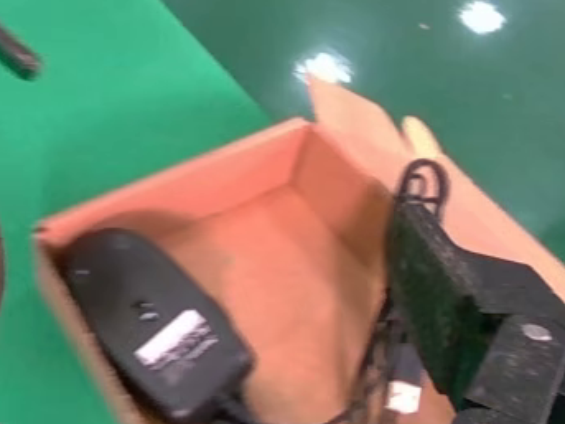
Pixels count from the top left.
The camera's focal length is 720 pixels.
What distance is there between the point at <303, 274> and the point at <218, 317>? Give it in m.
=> 0.097
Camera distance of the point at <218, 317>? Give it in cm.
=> 34.9
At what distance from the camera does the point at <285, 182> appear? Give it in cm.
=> 47.0
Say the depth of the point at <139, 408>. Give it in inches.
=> 13.5
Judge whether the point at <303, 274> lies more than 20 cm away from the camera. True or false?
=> True
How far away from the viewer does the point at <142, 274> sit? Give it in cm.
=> 35.3
